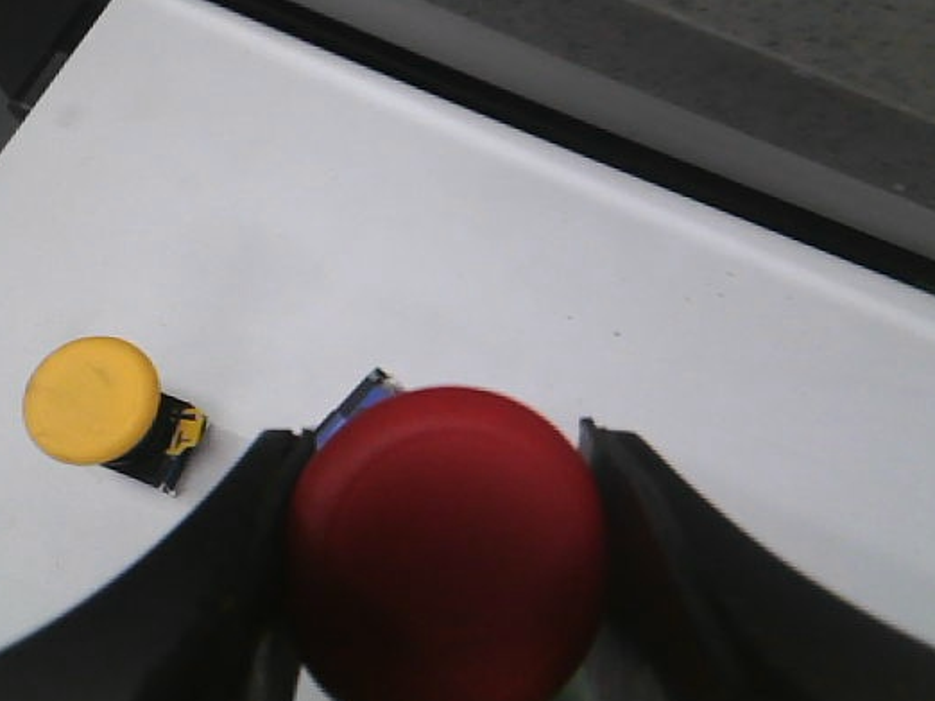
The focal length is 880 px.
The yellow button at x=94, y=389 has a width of 1.5in.
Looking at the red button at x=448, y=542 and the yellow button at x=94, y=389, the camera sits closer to the red button.
